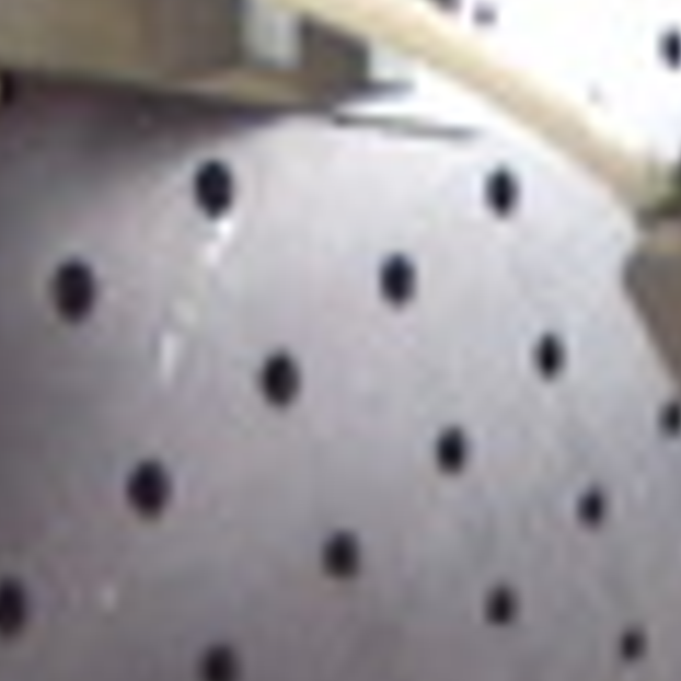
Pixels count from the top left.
Query: For this photo, is the spot at (479, 271) or the spot at (63, 328) closer to the camera?
Result: the spot at (63, 328)
Query: What depth does the camera see the spot at (421, 375) at in m?
Result: 0.202 metres
Query: Give me the depth of the spot at (502, 155). Report lengths in m.
Result: 0.208 metres
Query: The spot at (617, 352) — depth in m?
Result: 0.226 metres
Query: The spot at (479, 271) and the spot at (502, 155): distance in m?
Result: 0.016 metres
